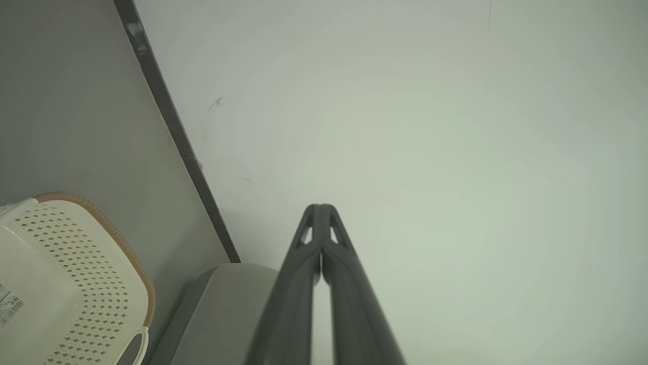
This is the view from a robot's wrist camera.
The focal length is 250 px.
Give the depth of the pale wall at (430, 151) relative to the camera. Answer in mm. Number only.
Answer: 466
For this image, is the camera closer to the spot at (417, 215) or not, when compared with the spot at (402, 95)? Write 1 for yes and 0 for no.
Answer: 0
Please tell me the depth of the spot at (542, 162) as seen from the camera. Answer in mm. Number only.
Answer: 448
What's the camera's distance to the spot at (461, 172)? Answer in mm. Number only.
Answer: 474
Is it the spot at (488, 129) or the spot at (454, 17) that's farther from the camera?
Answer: spot at (488, 129)
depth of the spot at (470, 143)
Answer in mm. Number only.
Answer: 448
